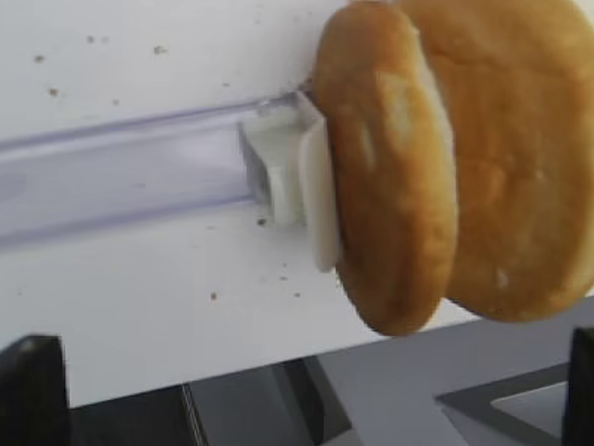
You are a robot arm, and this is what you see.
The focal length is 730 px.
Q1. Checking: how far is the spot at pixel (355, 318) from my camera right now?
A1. 27.3 cm

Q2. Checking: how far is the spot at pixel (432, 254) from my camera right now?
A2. 15.9 cm

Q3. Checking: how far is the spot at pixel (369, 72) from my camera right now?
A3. 16.6 cm

